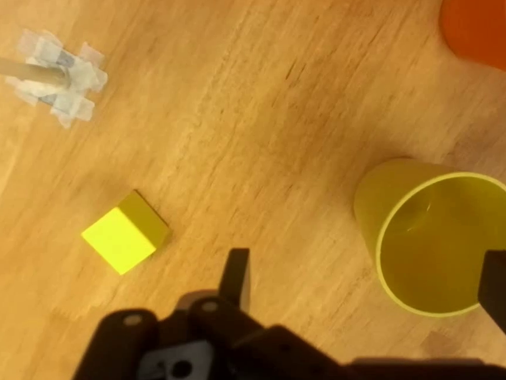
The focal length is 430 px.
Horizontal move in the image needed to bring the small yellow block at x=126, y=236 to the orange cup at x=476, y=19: right.
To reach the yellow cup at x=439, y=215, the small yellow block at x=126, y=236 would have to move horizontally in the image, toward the right.
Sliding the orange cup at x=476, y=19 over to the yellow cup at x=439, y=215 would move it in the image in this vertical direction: down.
